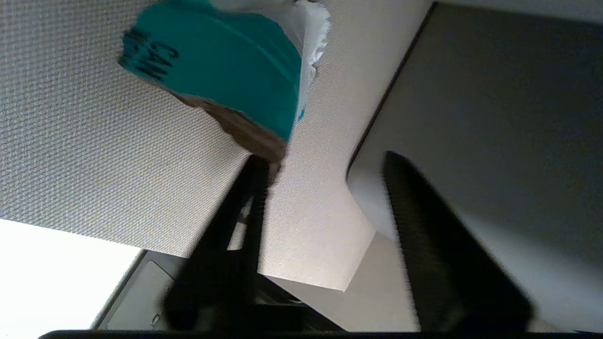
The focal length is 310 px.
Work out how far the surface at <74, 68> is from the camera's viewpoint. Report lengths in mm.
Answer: 124
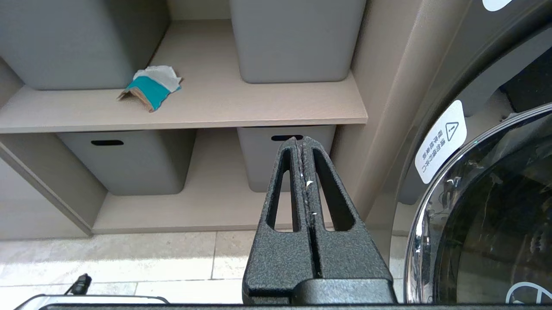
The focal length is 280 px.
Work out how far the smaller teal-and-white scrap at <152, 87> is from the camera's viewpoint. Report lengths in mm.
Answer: 581
